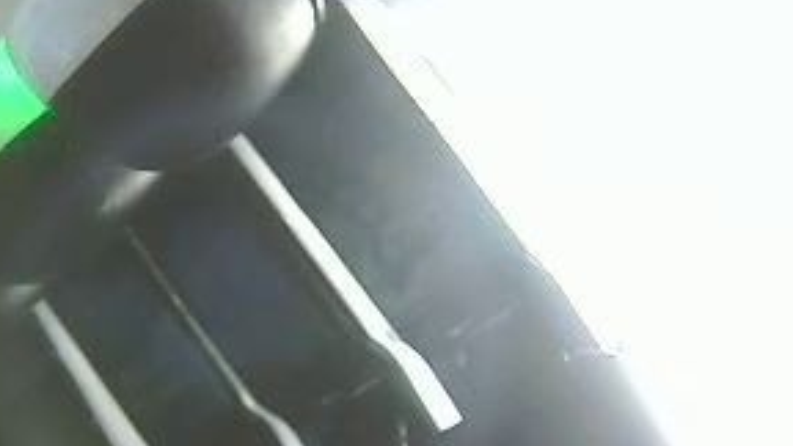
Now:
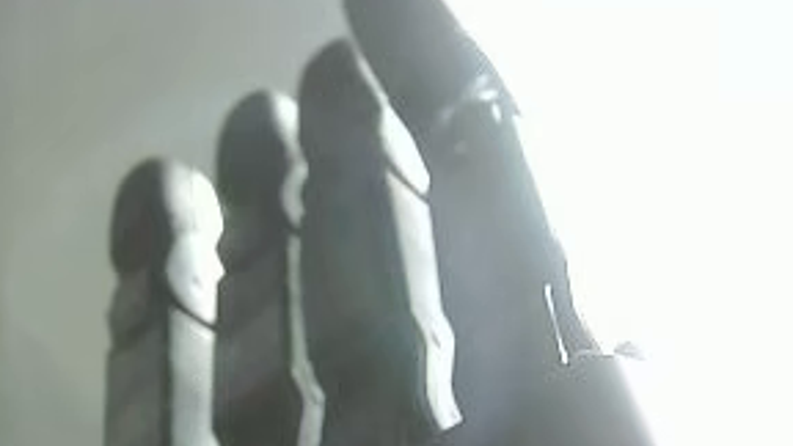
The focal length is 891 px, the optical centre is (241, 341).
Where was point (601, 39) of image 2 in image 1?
[620, 26]
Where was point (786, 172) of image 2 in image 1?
[708, 217]
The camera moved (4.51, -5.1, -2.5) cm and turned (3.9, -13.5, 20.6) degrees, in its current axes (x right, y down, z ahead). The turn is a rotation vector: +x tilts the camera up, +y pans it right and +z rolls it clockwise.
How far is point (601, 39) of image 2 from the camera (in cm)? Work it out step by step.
Same point in image 1: (620, 26)
Lens distortion: small
With the camera's turn undone = (620, 26) rotated by (-3.9, 13.5, -20.6) degrees = (734, -104)
Disparity in y = -104 − 39 = -143 px
Pixels from centre = -104 − 341 = -445 px
Depth = (focal length × move down − pixels from centre × move ahead) ÷ disparity = (891 × (-5.1) − (-445) × (-2.5)) ÷ (-143) = (-4544.1 − 1112.5) ÷ (-143) = -5656.6 ÷ (-143) = 39.6 cm
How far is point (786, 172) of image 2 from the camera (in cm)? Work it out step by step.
Same point in image 1: (708, 217)
Lens distortion: small
With the camera's turn undone = (708, 217) rotated by (-3.9, 13.5, -20.6) degrees = (925, 42)
Disparity in x = 925 − 786 = 139 px
Pixels from centre = 925 − 241 = 684 px
Depth = (focal length × move right − pixels from centre × move ahead) ÷ disparity = (891 × 4.51 − 684 × (-2.5)) ÷ 139 = (4018.41 − (-1710)) ÷ 139 = 5728.41 ÷ 139 = 41.2 cm
